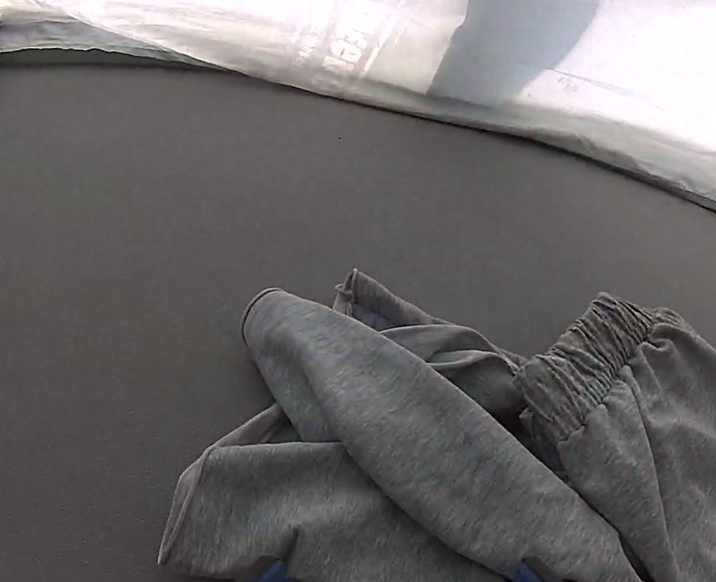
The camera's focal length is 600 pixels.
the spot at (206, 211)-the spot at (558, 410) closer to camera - the spot at (558, 410)
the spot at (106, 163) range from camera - 48 cm
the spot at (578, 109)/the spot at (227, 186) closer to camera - the spot at (227, 186)
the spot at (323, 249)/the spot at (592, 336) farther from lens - the spot at (323, 249)
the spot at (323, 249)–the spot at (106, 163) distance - 22 cm
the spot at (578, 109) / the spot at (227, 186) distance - 35 cm
